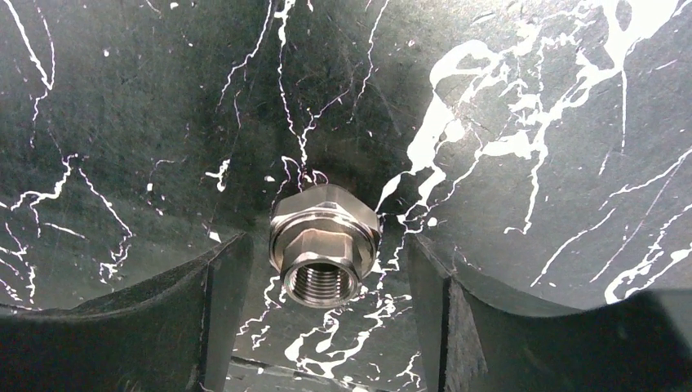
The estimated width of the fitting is 4 centimetres.
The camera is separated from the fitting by 12 centimetres.
